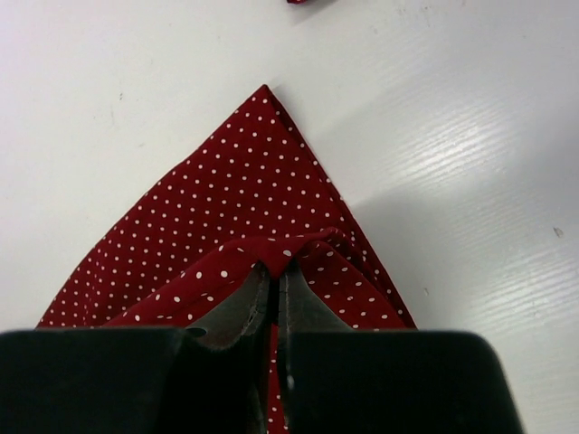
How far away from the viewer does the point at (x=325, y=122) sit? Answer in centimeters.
27.2
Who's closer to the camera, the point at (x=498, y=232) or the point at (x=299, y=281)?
point at (x=299, y=281)
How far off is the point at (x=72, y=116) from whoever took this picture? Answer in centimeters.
34.7
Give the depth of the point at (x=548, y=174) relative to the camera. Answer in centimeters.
22.9
